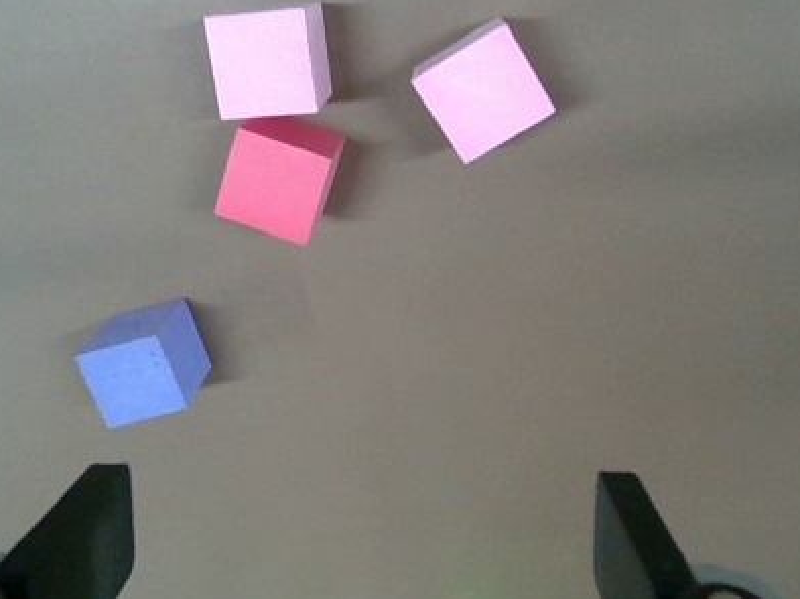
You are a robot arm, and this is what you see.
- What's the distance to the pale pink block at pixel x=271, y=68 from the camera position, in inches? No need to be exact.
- 18 inches
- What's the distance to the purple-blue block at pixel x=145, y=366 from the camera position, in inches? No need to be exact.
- 21 inches
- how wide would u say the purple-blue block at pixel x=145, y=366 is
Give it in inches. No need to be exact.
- 3 inches
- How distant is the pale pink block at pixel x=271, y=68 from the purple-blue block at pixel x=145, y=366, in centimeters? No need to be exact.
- 22 centimeters
